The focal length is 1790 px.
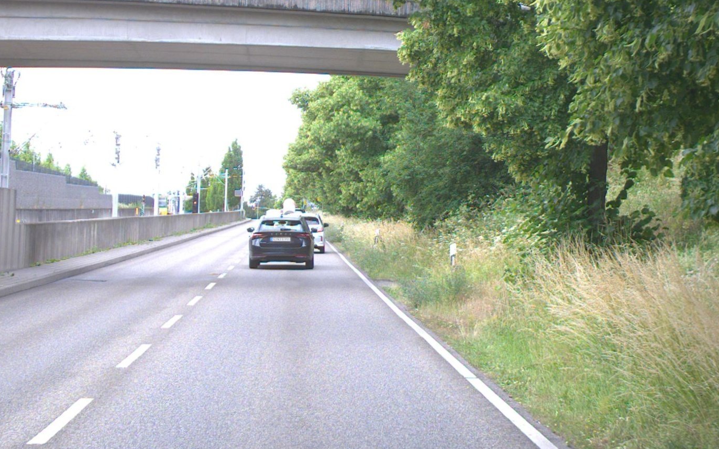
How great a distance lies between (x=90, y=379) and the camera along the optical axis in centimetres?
1673

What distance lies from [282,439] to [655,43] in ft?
12.2

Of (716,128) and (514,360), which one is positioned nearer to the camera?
(716,128)

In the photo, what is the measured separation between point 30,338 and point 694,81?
12345 mm

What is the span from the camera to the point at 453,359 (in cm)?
1925

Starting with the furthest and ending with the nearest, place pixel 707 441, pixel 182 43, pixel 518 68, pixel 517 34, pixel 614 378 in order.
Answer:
pixel 182 43 → pixel 517 34 → pixel 518 68 → pixel 614 378 → pixel 707 441

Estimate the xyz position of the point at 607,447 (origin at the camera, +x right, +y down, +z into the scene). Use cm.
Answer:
(166, 148, 1204)

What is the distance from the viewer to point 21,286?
32801 millimetres

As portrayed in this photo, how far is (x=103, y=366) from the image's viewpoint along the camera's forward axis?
18018 millimetres

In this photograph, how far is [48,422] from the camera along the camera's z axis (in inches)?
526

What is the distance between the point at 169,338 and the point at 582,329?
6.57 metres

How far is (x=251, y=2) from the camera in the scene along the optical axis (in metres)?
37.3

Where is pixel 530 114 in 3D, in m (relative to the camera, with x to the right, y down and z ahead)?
(2.12, -1.35, 22.30)

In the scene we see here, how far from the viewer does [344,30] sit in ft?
124

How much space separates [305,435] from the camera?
12559mm

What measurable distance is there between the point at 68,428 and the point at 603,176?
12.8 meters

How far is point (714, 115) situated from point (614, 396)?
286cm

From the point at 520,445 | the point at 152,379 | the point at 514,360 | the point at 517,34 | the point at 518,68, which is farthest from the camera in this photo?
the point at 517,34

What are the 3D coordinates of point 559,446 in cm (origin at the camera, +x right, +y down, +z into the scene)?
(134, 148, 1210)

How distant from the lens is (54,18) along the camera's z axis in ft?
124

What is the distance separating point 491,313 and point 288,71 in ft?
56.0

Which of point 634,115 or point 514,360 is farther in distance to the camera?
point 514,360

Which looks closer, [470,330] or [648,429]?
[648,429]
